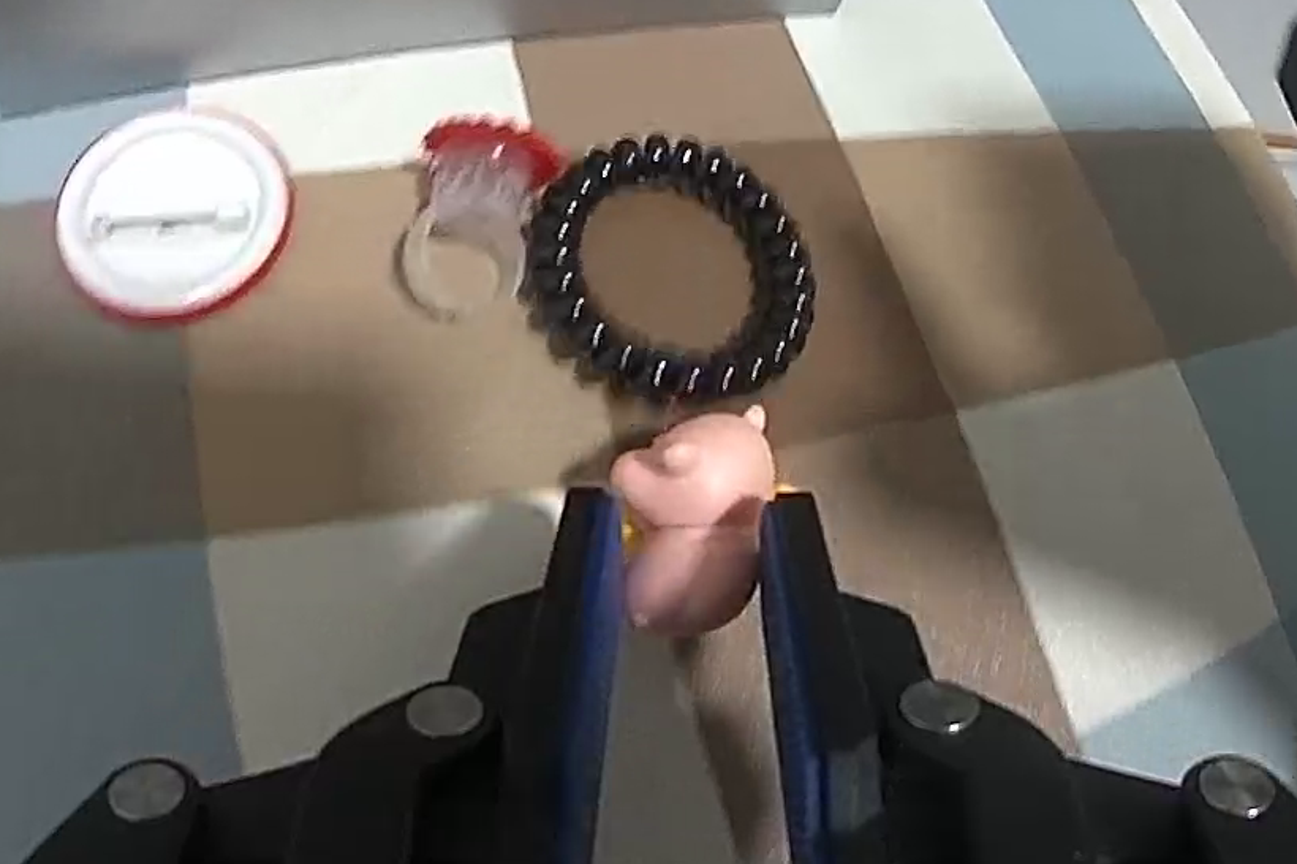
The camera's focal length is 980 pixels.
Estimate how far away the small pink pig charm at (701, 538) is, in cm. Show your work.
Physical span ≈ 2.8 cm
Opposite edges: (685, 418), (714, 630)
Apparent span = √((714 − 685)² + (630 − 418)²) = 214 px
Distance from the camera = focal length × physical span ÷ apparent span = 980 × 2.8 ÷ 214 = 12.8 cm
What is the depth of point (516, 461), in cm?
14.5
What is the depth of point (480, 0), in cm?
17.5
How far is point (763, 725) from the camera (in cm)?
13.4
